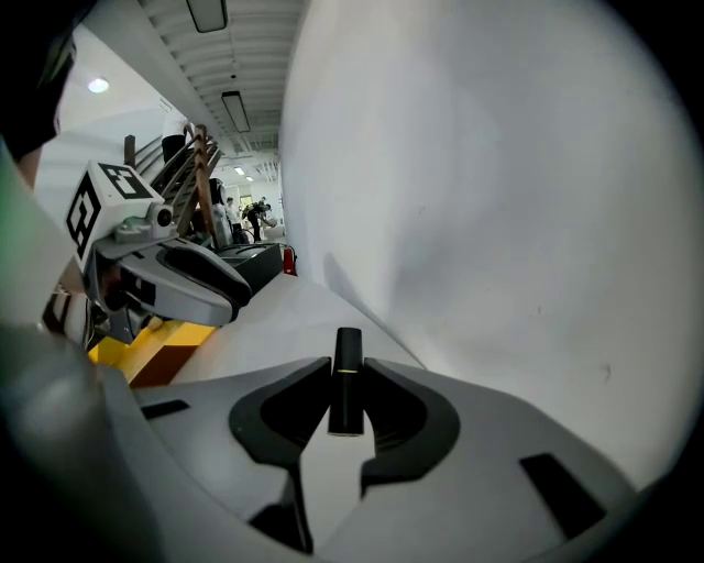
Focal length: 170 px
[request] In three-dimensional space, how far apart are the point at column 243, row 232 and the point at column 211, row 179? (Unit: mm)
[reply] ~1276 millimetres
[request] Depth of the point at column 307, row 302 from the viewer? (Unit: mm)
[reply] ~317 millimetres
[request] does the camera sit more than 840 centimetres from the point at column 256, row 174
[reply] no
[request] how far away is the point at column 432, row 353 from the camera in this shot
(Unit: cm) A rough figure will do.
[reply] ~16 centimetres
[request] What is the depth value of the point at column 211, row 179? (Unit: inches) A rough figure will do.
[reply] ~94 inches
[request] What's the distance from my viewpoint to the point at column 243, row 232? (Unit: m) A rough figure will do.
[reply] ~3.15 metres
